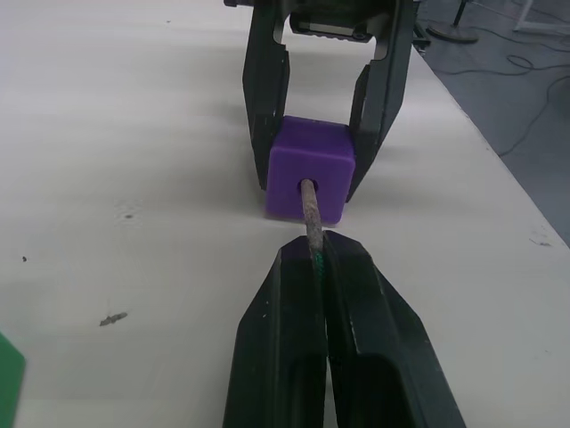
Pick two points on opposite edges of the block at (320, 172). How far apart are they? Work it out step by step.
Real size ≈ 2.9 cm
Edges: (269, 164), (352, 177)
Size in the image = √((352 − 269)² + (177 − 164)²) = 84 px
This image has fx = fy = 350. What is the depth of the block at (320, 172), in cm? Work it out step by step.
Depth = focal length × real size / size in the image = 350 × 2.9 / 84 = 12.1 cm
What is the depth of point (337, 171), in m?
0.120
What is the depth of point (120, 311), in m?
0.105
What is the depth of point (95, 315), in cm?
10.3
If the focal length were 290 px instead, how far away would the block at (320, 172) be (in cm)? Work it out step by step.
Depth = focal length × real size / size in the image = 290 × 2.9 / 84 = 10.0 cm
